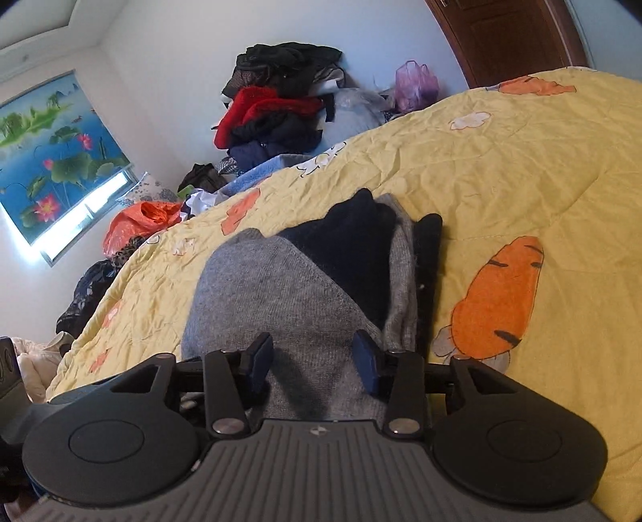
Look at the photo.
Operator: How far back from the lens is pixel (128,102)? [m]
Robot: 2.222 m
Operator: how far is the bed at pixel (521,180) from pixel (138,61) in real life
[m]
Robot: 3.279 m
Operator: What's nearer the camera in this picture, pixel (360,285) or the bed at pixel (521,180)?
Robot: pixel (360,285)
Operator: Depth estimate for pixel (102,362), please. [m]
Robot: 0.405 m
